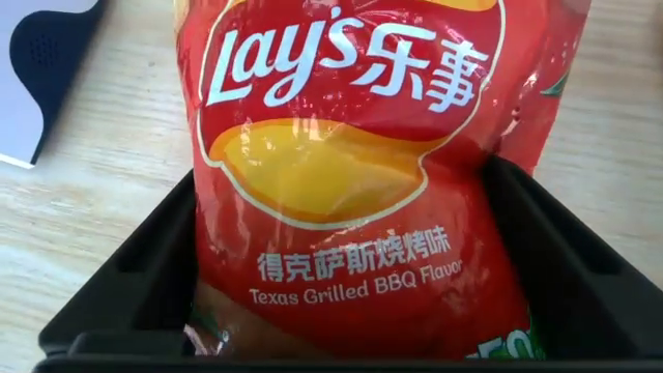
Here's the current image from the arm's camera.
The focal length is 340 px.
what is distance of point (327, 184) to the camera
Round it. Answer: 8 cm
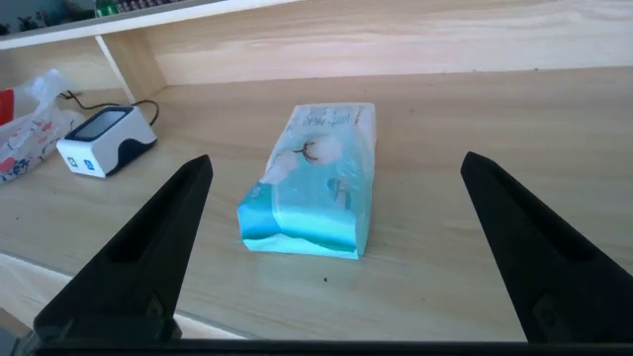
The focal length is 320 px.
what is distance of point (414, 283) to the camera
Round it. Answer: 26 cm
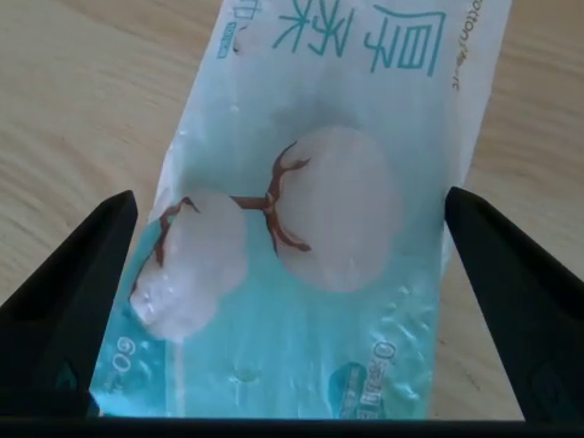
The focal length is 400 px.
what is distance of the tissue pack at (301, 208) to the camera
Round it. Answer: 12 cm
